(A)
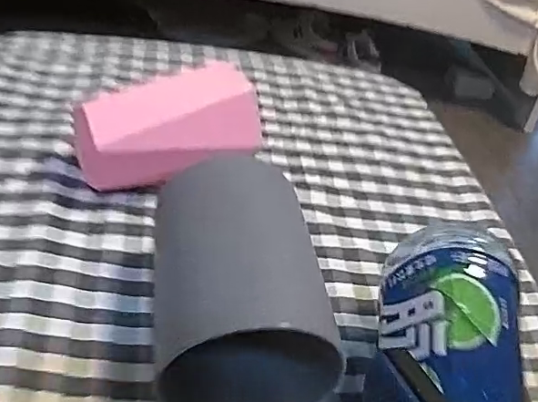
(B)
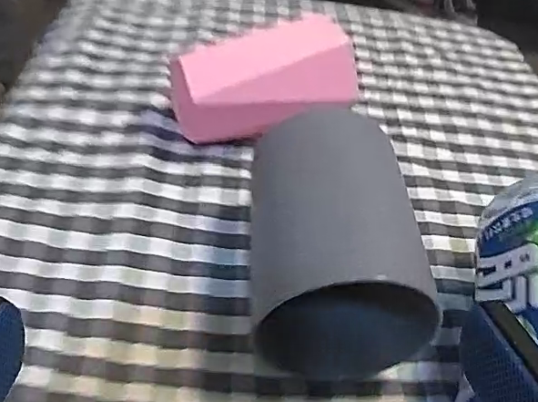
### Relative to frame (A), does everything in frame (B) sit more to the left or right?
Right.

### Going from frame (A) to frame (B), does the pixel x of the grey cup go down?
No.

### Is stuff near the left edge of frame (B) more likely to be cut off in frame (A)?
Yes.

